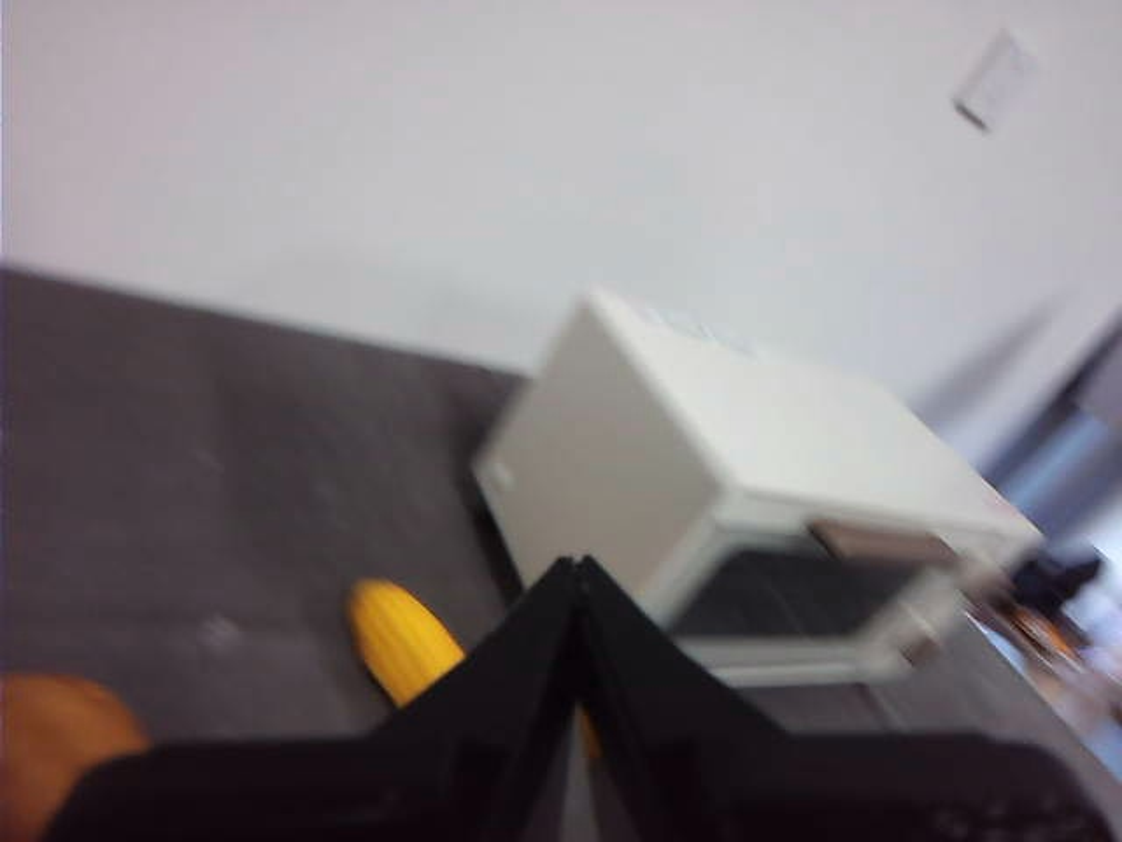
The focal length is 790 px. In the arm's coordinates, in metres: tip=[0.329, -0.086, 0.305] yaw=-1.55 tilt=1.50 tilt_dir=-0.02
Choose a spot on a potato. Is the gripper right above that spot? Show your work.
Potato: at (62, 753)
Where the gripper would land: below the picture
Gap right in the picture ~ -0.099 m
Gap up in the picture ~ 0.123 m
Picture right, in the arm's axes = (cos(yaw), sin(yaw)) = (cos(-1.55), sin(-1.55)) = (0.021, -1.000)
Picture up, in the arm's axes = (-sin(yaw), cos(yaw)) = (1.000, 0.021)
Move = gap right * picture right + gap up * picture up = -0.099 * (0.021, -1.000) + 0.123 * (1.000, 0.021) = (0.121, 0.102) m
New position = tip + move = (0.329, -0.086) + (0.121, 0.102) = (0.450, 0.016) m
Distance to move = sqrt(0.121**2 + 0.102**2) = 0.158 m
Lined up (within 0.02 m)? 0.158 >= 0.02, so no
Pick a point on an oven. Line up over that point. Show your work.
Oven: at (737, 483)
Where the gripper would land: below the picture
Gap right in the picture ~ 0.134 m
Gap up in the picture ~ 0.265 m
Picture right, in the arm's axes = (cos(yaw), sin(yaw)) = (cos(-1.55), sin(-1.55)) = (0.021, -1.000)
Picture up, in the arm's axes = (-sin(yaw), cos(yaw)) = (1.000, 0.021)
Move = gap right * picture right + gap up * picture up = 0.134 * (0.021, -1.000) + 0.265 * (1.000, 0.021) = (0.268, -0.128) m
New position = tip + move = (0.329, -0.086) + (0.268, -0.128) = (0.597, -0.214) m
Distance to move = sqrt(0.268**2 + (-0.128)**2) = 0.297 m
Lined up before moving (within 0.02 m)? 0.297 >= 0.02, so no
